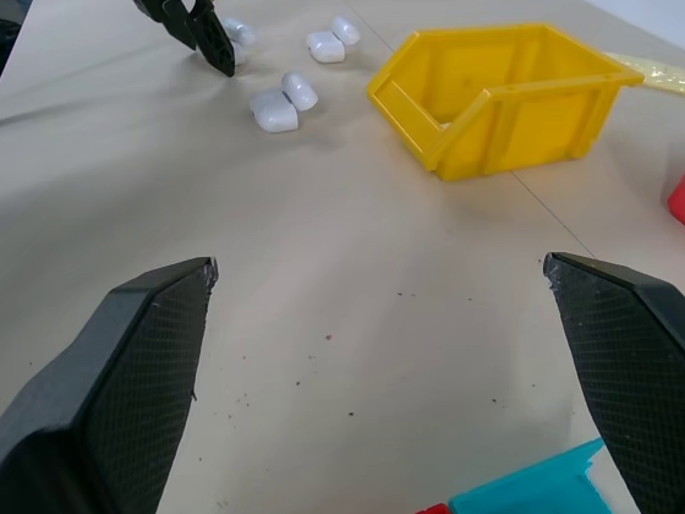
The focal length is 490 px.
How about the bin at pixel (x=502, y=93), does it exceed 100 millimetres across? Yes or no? yes
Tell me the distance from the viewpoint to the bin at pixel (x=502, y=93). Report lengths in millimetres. ~337 millimetres
